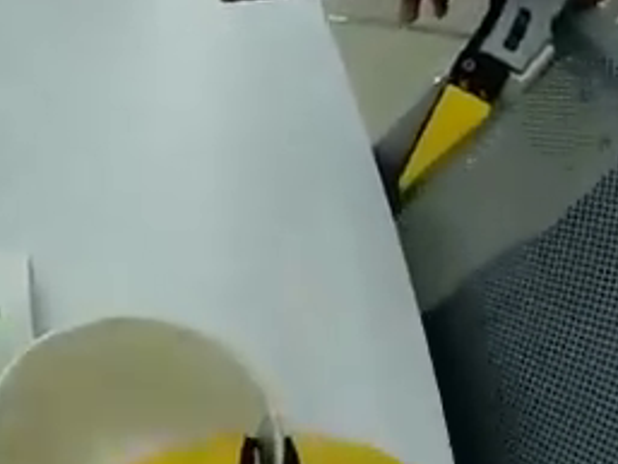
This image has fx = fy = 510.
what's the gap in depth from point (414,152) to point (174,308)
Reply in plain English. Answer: The distance from the camera to point (174,308) exceeds that to point (414,152) by 0.050 m.
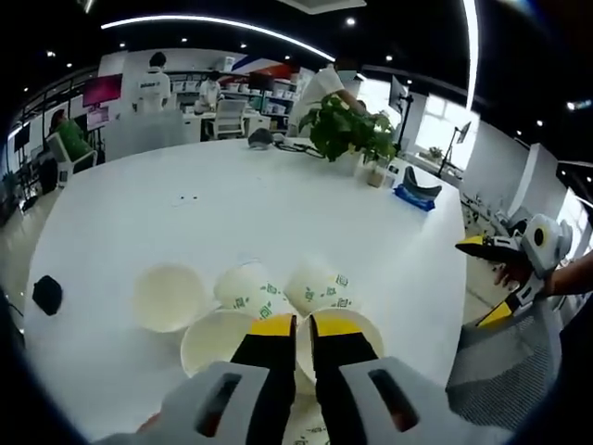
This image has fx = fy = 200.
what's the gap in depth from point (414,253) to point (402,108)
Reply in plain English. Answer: The distance from the camera to point (402,108) exceeds that to point (414,253) by 1.383 m.
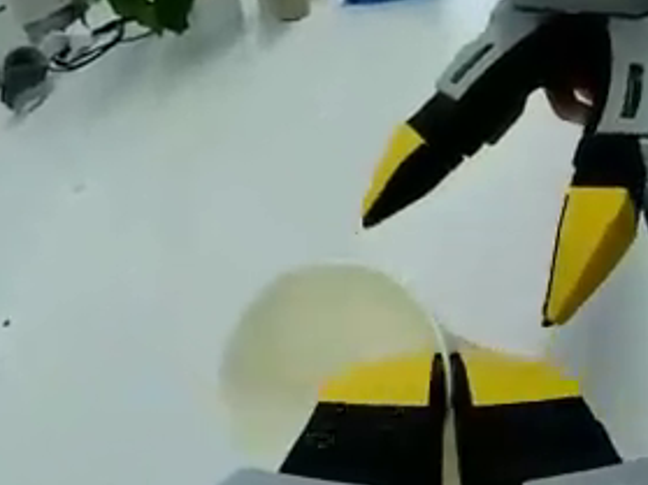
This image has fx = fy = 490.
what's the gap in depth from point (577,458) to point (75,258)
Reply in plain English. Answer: The distance from the camera to point (75,258) exceeds that to point (577,458) by 0.423 m.
